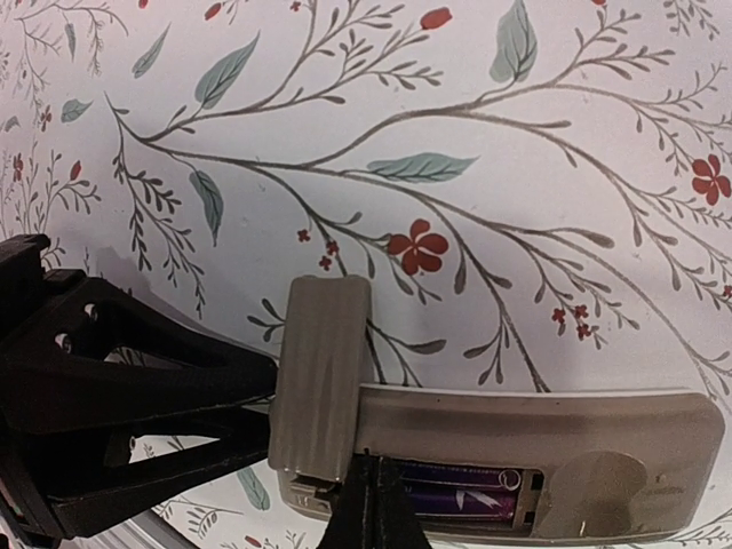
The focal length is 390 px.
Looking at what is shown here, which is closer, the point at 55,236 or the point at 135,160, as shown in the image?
the point at 135,160

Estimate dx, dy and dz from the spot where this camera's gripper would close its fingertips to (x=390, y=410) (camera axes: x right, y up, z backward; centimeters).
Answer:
(0.4, 1.7, -0.1)

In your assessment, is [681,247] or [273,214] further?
[273,214]

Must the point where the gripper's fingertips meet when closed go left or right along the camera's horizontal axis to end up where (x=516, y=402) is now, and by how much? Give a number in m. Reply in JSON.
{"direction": "right", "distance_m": 0.035}

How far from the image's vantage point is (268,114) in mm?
113

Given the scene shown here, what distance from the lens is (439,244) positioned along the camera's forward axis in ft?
0.34

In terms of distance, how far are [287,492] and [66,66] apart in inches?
8.89

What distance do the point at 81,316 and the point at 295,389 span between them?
0.07 metres

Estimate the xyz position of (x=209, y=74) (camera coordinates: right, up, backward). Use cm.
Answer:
(-5.5, 6.9, -11.8)

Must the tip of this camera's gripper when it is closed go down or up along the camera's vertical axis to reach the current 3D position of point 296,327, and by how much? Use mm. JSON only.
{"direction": "up", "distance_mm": 37}

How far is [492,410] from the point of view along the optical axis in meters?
0.09

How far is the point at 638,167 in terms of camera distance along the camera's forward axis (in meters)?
0.08

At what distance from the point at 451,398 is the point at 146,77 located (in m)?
0.16

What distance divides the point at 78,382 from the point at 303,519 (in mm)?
100

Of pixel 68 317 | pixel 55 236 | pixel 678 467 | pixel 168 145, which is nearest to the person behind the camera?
pixel 678 467

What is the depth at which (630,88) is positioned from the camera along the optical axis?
81 millimetres

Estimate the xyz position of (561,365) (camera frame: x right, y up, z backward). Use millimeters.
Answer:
(53, -26, -96)

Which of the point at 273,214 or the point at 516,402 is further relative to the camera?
the point at 273,214

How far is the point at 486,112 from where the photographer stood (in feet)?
0.31

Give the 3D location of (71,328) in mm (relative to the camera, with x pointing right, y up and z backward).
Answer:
(-86, -17, -91)

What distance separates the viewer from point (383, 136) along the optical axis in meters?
0.10

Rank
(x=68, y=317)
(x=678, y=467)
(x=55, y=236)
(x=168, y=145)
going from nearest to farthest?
1. (x=678, y=467)
2. (x=68, y=317)
3. (x=168, y=145)
4. (x=55, y=236)

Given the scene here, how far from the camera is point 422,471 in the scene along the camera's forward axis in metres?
0.09

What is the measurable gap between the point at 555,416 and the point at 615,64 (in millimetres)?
95

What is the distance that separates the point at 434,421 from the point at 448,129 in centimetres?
7.5

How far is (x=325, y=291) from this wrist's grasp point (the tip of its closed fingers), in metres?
0.05

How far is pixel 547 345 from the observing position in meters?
0.10
